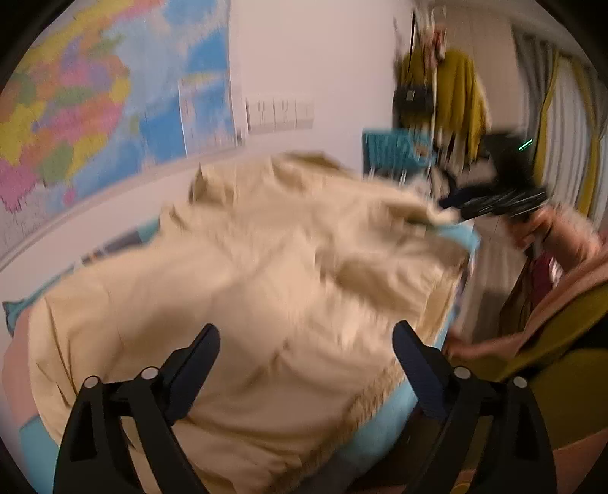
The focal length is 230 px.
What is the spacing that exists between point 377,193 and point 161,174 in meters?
0.454

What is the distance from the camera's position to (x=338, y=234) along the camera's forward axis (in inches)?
13.46

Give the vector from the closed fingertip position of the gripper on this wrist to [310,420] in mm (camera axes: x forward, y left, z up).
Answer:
(27, -7, -95)

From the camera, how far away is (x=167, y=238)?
401 millimetres

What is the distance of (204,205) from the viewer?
44.7cm

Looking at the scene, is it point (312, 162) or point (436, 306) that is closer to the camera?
point (436, 306)

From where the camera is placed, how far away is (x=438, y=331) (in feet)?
0.688

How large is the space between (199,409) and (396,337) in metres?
0.175

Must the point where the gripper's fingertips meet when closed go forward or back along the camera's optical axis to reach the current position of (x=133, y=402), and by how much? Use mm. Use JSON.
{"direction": "back", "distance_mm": 83}

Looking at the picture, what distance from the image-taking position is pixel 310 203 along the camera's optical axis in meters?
0.403

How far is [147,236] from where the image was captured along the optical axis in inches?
16.65

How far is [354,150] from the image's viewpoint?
0.870 meters

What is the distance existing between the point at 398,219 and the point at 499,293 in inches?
60.81

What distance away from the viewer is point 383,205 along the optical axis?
0.401m

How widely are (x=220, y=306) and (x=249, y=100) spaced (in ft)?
1.729

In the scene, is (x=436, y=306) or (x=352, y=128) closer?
(x=436, y=306)

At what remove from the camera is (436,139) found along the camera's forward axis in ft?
3.099

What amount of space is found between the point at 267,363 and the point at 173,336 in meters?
0.108

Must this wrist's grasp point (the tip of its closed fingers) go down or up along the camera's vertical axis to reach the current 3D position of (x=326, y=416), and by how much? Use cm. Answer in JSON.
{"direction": "down", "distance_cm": 9.3}

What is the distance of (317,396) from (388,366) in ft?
0.231

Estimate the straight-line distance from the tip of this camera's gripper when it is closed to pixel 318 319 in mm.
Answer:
109

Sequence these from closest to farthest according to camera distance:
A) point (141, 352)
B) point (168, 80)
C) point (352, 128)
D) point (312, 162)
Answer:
point (141, 352)
point (168, 80)
point (312, 162)
point (352, 128)

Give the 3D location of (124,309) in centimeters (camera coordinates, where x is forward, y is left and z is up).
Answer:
(21.4, 21.2, -5.9)

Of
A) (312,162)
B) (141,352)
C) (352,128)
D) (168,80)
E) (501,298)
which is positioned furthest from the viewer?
(501,298)

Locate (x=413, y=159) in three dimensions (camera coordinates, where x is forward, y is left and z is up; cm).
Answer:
(80.6, -44.5, 40.1)

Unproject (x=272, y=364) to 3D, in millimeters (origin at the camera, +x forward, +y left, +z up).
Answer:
(196, 28, -95)

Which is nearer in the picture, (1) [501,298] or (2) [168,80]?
(2) [168,80]
